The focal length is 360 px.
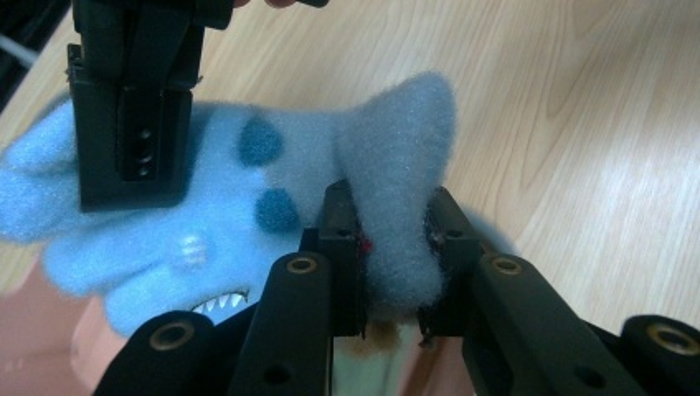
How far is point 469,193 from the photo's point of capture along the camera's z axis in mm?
215

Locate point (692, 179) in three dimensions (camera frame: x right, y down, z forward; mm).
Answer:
(180, -10, 187)

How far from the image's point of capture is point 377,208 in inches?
3.05

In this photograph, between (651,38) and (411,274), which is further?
(651,38)

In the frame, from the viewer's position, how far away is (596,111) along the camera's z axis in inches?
8.22

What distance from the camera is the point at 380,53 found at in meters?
0.260

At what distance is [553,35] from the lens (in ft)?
0.751

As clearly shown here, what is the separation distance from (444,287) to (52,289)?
0.878ft

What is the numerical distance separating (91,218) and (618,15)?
297 millimetres

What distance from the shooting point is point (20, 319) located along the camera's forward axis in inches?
8.66

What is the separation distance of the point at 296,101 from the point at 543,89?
0.550 feet

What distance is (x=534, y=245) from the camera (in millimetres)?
198

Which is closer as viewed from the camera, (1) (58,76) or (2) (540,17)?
(2) (540,17)

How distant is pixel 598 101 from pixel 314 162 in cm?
20.0

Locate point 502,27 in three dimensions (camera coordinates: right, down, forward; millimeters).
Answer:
(103, -116, 240)

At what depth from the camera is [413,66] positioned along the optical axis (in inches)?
9.85

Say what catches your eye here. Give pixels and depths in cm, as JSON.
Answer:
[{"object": "soft shark-faced plush toy", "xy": [207, 223], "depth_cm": 9.7}]

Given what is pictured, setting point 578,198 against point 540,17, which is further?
point 540,17
